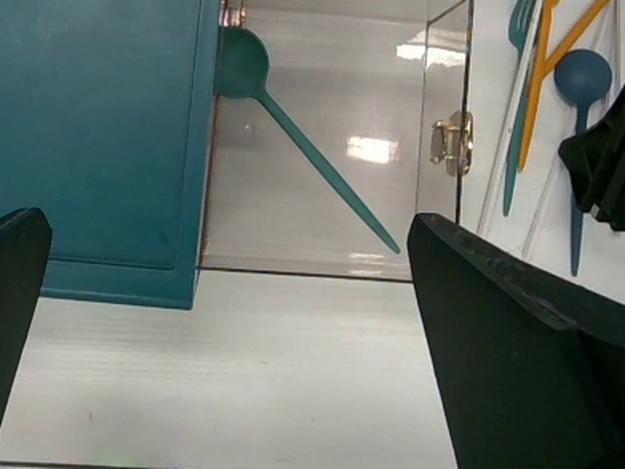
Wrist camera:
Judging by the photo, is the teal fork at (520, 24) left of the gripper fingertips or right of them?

right

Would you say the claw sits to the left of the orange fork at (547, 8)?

Yes.

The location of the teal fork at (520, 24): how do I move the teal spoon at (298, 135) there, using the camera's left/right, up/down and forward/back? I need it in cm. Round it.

right: 17 / up: 9 / forward: 1

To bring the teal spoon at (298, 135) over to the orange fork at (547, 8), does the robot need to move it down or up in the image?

up

